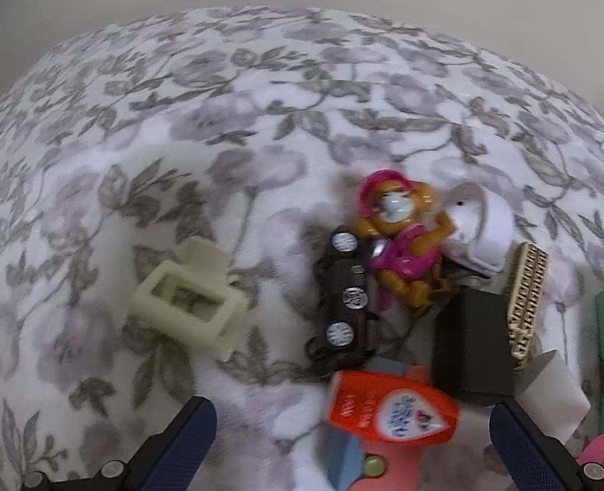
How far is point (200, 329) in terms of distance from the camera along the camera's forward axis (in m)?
0.136

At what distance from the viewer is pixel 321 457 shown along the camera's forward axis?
132mm

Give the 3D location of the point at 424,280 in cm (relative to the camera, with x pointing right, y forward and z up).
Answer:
(6.1, 15.7, -1.7)

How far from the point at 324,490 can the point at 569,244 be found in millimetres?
237

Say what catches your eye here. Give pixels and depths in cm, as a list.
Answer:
- floral cloth (184, 102): 26.6 cm
- orange bottle (389, 413): 10.7 cm

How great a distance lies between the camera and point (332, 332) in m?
0.131

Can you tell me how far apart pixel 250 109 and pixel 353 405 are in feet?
0.740

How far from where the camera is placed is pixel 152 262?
7.33 inches

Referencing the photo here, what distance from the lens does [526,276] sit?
0.534ft

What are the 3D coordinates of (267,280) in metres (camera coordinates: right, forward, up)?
(-0.019, 0.178, -0.019)

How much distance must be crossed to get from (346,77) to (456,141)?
0.117m

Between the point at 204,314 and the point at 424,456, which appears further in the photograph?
the point at 204,314

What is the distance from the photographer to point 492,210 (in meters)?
0.140

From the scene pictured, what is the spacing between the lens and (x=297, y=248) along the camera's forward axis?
0.188 metres

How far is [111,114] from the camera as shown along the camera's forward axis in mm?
271

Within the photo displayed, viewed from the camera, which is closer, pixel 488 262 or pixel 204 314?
pixel 488 262

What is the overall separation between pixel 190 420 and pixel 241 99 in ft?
0.781

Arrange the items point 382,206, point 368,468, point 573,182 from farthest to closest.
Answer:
point 573,182
point 382,206
point 368,468
